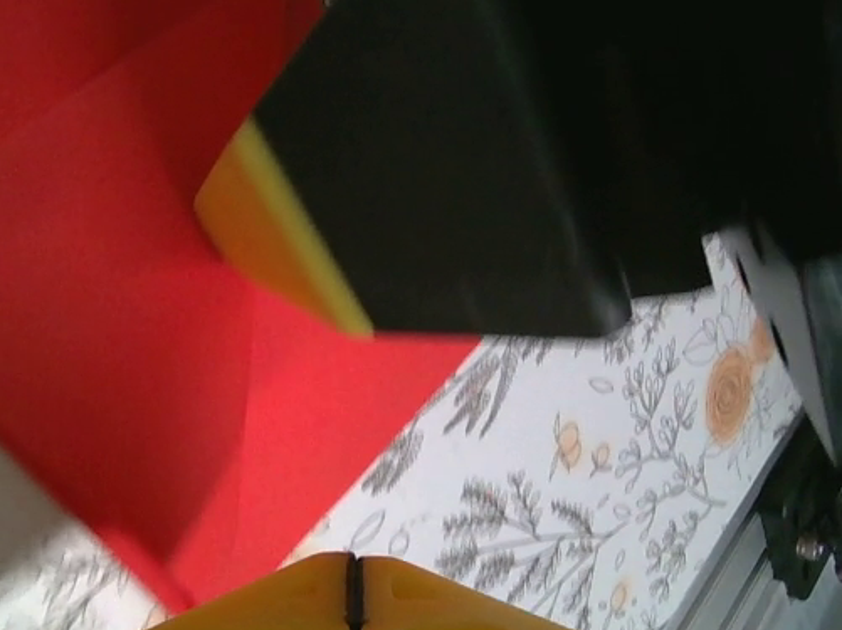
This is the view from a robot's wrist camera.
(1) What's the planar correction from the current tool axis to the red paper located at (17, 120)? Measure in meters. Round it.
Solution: It's 0.05 meters left and 0.06 meters up in the gripper's frame.
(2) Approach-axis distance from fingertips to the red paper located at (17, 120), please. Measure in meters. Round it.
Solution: 0.04 meters ahead.
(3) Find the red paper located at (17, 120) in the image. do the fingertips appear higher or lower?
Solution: The fingertips are lower in the image.
